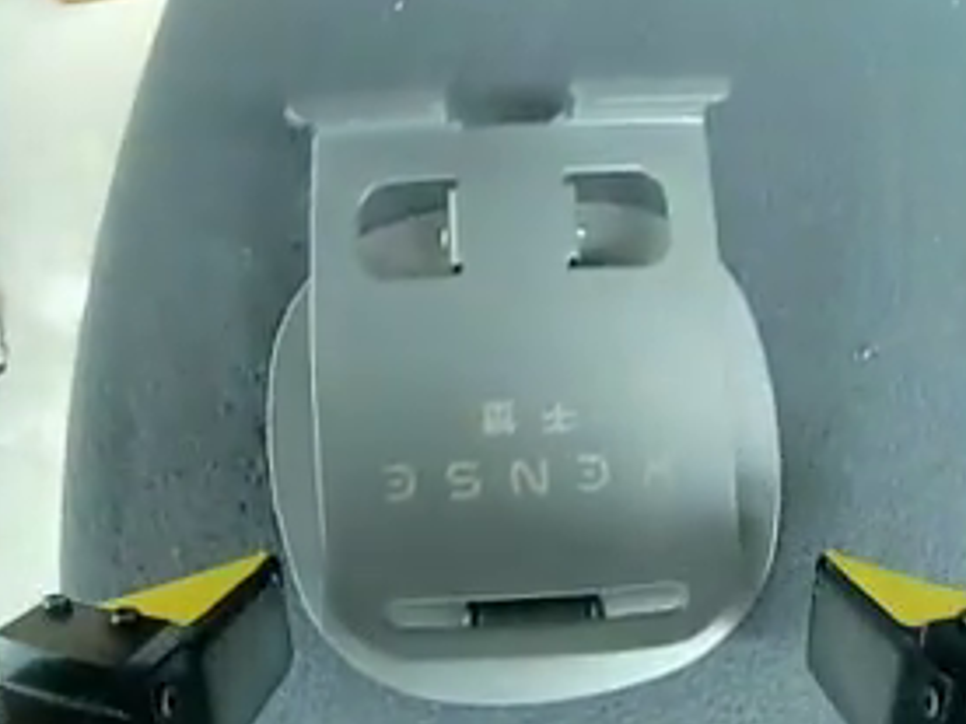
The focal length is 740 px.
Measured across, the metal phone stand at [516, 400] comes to 9 centimetres.
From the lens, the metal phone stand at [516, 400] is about 10 centimetres away.
